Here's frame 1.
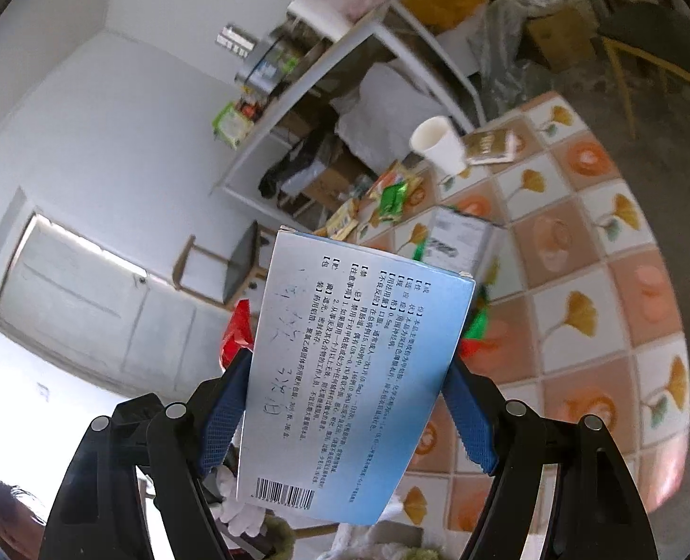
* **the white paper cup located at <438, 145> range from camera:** 36.7cm
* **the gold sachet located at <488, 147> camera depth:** 34.8cm
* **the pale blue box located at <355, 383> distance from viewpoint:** 9.9cm
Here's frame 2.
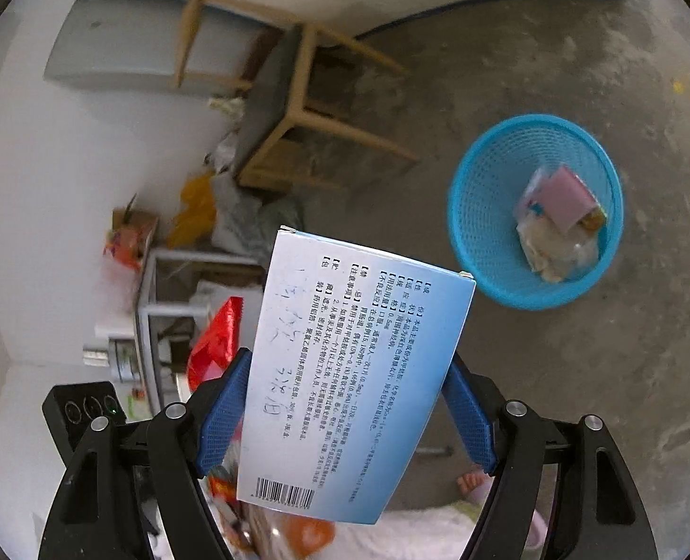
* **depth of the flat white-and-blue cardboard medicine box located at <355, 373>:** 9.9cm
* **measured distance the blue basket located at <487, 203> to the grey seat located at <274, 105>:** 45.8cm
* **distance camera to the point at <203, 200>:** 157.8cm
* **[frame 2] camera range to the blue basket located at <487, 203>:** 33.7cm
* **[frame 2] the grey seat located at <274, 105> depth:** 51.4cm
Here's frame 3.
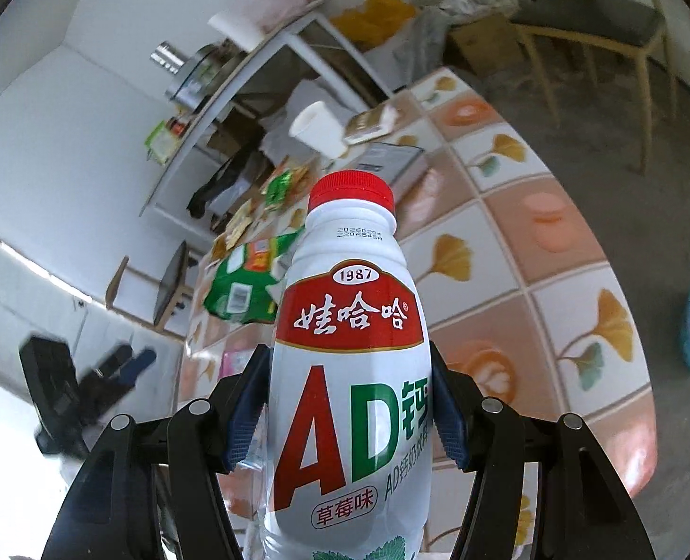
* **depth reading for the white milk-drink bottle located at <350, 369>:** 8.2cm
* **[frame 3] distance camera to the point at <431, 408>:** 9.2cm
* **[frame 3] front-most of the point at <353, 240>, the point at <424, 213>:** The point at <353, 240>
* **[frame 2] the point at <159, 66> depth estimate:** 92.3cm
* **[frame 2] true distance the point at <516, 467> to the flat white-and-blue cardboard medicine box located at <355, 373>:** 6.3cm
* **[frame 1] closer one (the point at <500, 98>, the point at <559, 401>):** The point at <559, 401>
